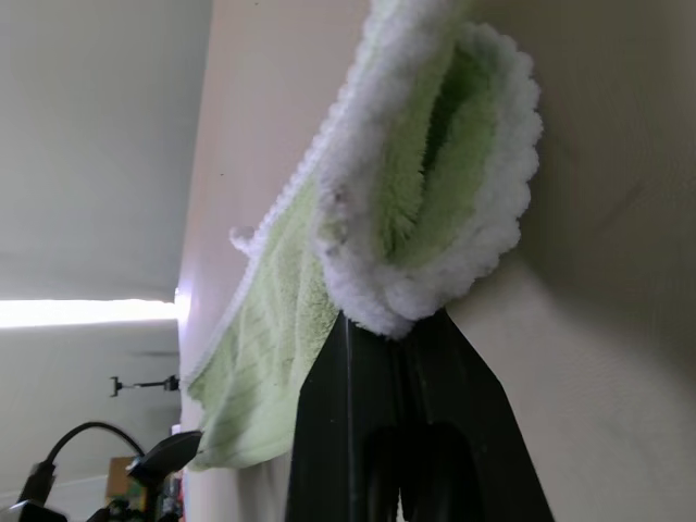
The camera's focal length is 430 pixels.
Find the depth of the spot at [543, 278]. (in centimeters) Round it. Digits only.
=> 9
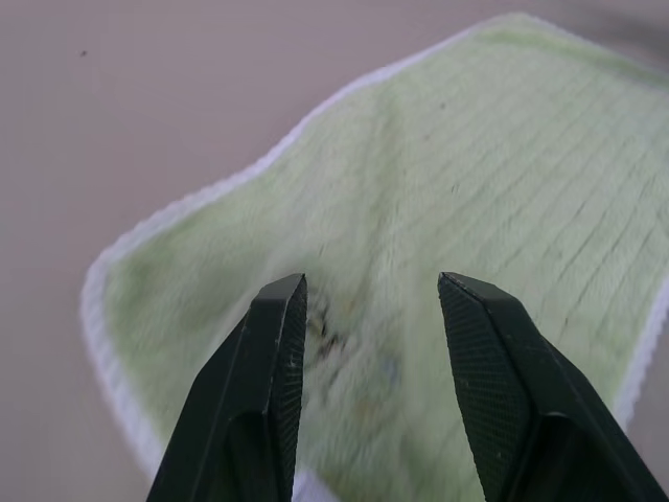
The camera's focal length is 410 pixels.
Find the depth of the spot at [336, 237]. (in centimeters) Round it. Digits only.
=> 15
